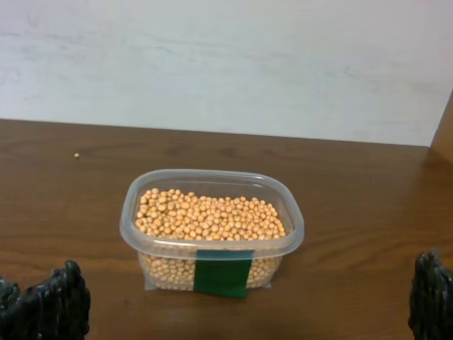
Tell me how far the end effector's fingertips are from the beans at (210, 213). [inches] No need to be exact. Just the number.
9
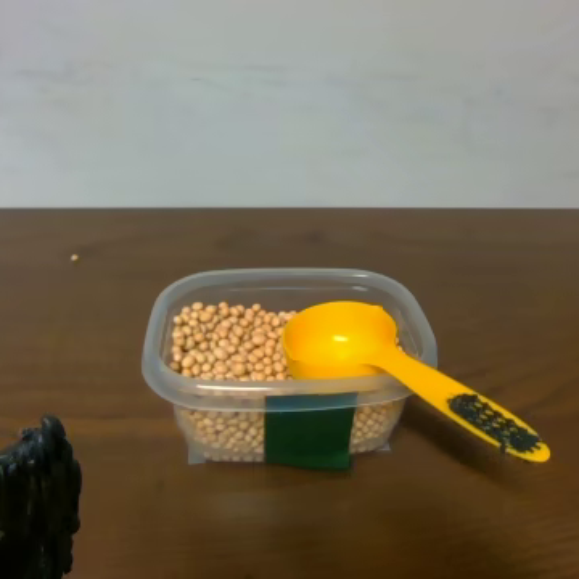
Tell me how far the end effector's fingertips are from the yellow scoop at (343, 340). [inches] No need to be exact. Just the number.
8
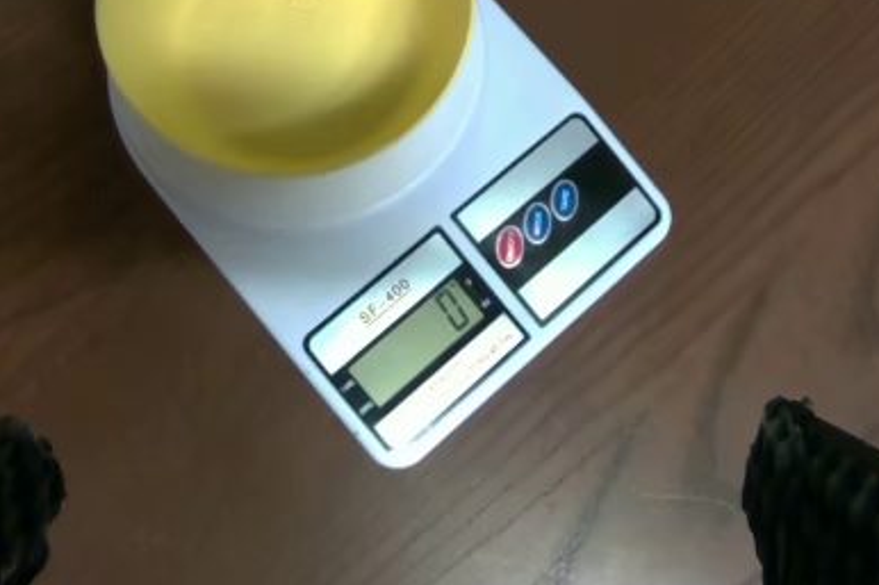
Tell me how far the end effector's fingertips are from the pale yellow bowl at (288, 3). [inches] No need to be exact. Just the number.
8
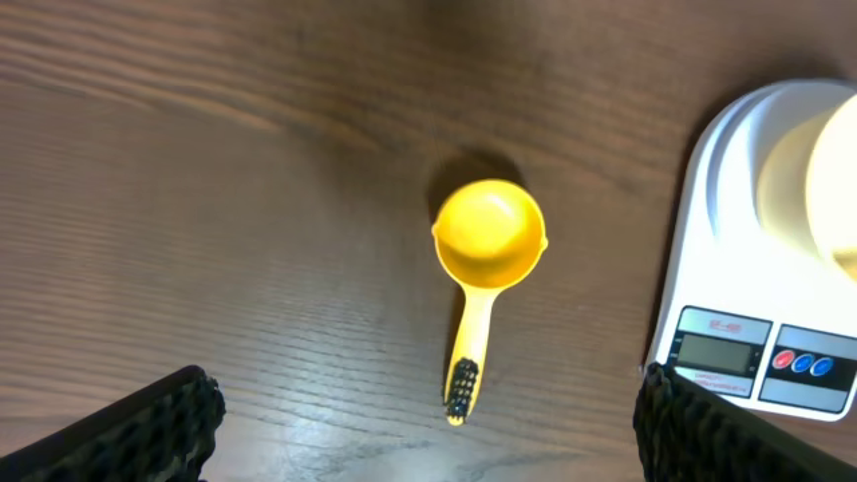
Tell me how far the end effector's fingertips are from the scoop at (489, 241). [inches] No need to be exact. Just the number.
7
